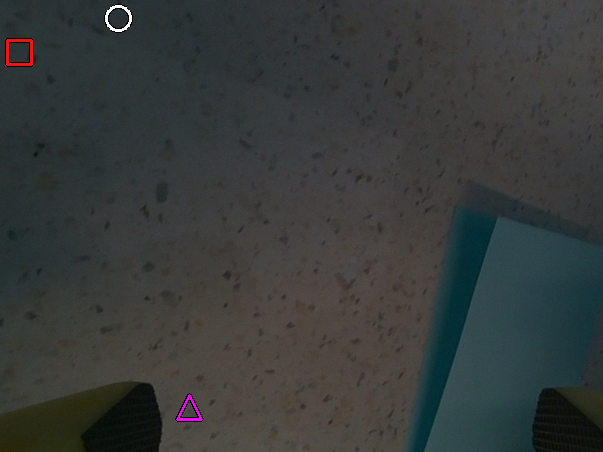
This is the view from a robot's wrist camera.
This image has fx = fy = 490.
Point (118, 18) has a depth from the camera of 0.124 m.
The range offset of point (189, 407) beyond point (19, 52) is 0.025 m.
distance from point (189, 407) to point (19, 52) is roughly 0.100 m
